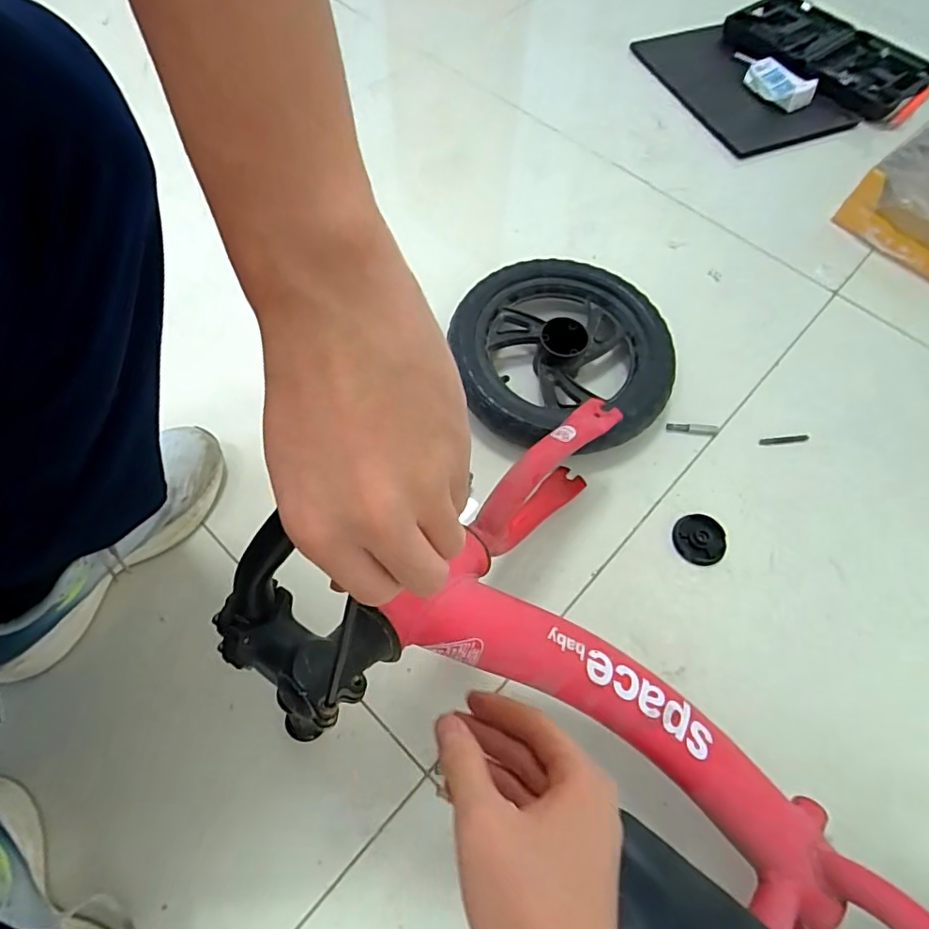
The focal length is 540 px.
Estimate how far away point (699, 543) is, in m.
0.576
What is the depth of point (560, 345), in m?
0.618
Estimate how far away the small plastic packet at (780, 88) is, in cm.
92.4
